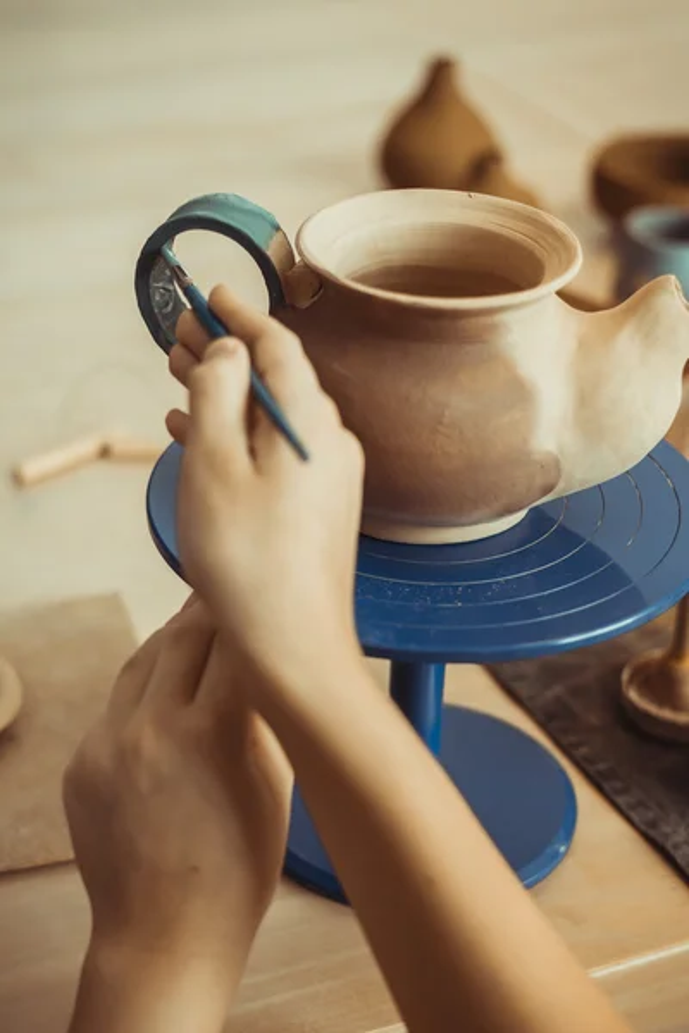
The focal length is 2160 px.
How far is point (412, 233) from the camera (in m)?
1.094
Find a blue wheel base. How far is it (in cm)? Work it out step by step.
Location: (488, 789)
Endpoints: (288, 847), (567, 779)
Apparent span = sqrt((567 - 288)^2 + (847 - 779)^2) = 287 px
Physical span ≈ 16.1 cm
Depth = focal length * physical span / apparent span = 2160 * 16.1 / 287 = 121.2 cm
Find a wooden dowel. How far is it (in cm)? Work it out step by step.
Location: (57, 462)
Endpoints: (14, 479), (102, 445)
Apparent span = sqrt((102 - 14)^2 + (479 - 445)^2) = 94 px
Physical span ≈ 6.6 cm
Depth = focal length * physical span / apparent span = 2160 * 6.6 / 94 = 151.7 cm
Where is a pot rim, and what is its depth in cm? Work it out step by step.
Location: (441, 212)
Endpoints: (300, 229), (579, 250)
Apparent span = sqrt((579 - 300)^2 + (250 - 229)^2) = 280 px
Physical span ≈ 14.0 cm
Depth = focal length * physical span / apparent span = 2160 * 14.0 / 280 = 108.0 cm
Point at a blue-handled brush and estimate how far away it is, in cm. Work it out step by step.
Location: (226, 333)
Endpoints: (161, 248), (307, 460)
Apparent span = sqrt((307 - 161)^2 + (460 - 248)^2) = 257 px
Physical span ≈ 11.7 cm
Depth = focal length * physical span / apparent span = 2160 * 11.7 / 257 = 98.3 cm
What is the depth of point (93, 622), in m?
1.361
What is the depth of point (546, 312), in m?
1.043
